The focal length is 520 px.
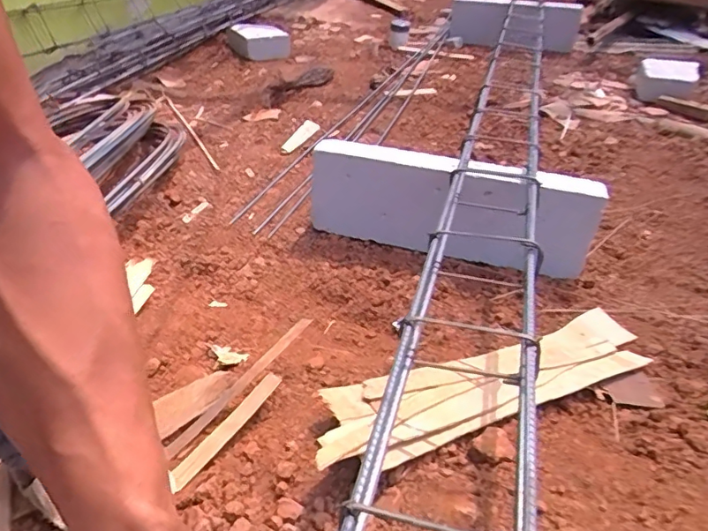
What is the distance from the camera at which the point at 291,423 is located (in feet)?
2.147

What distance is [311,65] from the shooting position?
86.15 inches

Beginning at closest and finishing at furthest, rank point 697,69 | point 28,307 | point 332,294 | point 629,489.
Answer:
point 28,307 < point 629,489 < point 332,294 < point 697,69

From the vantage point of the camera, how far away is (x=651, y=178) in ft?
4.592

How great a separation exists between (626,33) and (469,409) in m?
2.375

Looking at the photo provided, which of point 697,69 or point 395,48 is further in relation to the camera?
point 395,48

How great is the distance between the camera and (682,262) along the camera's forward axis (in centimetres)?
112.0

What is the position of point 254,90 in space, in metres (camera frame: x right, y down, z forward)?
(-0.381, -0.673, 2.005)

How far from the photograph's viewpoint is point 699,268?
1.101 m

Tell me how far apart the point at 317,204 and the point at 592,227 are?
0.580 m

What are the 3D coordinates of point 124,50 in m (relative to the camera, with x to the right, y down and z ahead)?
(-0.892, -0.837, 2.034)

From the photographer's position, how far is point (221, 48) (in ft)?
7.488

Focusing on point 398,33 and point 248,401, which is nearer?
point 248,401

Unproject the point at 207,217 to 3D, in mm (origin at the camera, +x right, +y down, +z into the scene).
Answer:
(-345, -114, 1234)

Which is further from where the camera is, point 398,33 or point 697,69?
point 398,33

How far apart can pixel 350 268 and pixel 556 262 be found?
1.420ft

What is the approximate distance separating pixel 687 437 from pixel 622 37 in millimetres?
2268

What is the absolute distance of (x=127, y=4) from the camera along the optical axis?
221.3cm

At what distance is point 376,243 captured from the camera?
3.853 feet

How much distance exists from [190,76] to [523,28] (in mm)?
1272

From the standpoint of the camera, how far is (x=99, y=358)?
25.5 cm

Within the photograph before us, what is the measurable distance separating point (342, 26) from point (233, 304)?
209.0 centimetres

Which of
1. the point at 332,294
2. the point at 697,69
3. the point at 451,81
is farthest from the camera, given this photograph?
the point at 451,81
